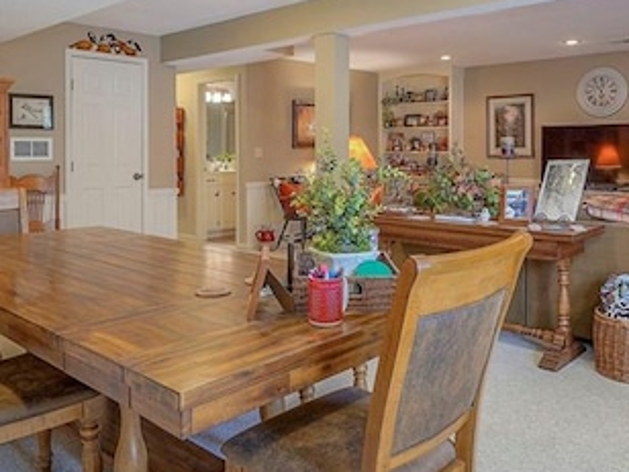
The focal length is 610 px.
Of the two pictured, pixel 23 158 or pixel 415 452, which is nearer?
pixel 415 452

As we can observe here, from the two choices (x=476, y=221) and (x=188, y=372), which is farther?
(x=476, y=221)

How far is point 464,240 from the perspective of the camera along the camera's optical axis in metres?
3.61

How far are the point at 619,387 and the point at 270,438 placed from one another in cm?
223

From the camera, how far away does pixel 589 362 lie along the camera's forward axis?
3.42 m

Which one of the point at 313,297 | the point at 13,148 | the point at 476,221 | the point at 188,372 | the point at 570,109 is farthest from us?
the point at 570,109

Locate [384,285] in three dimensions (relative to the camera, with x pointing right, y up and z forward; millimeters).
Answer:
(195, -127, 1702)

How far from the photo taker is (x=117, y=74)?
18.8ft

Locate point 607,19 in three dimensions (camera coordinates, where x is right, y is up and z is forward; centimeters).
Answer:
(270, 200, 537)

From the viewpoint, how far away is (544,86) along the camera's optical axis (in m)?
7.72

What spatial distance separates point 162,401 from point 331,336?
45 centimetres

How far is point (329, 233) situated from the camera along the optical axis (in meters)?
1.72

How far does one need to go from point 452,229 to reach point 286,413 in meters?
2.23

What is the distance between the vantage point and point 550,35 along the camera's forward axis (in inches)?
241

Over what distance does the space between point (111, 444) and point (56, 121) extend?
388cm

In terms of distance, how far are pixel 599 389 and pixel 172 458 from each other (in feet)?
6.86

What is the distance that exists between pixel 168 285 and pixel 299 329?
26.0 inches

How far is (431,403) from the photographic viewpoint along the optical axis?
135 cm

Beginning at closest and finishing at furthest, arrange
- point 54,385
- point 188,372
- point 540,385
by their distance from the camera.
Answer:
point 188,372
point 54,385
point 540,385

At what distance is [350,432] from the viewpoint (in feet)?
5.13

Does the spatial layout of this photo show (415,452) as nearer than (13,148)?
Yes

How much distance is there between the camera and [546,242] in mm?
3275

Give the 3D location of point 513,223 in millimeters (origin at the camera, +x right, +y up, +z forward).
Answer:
(1174, 84, 3584)
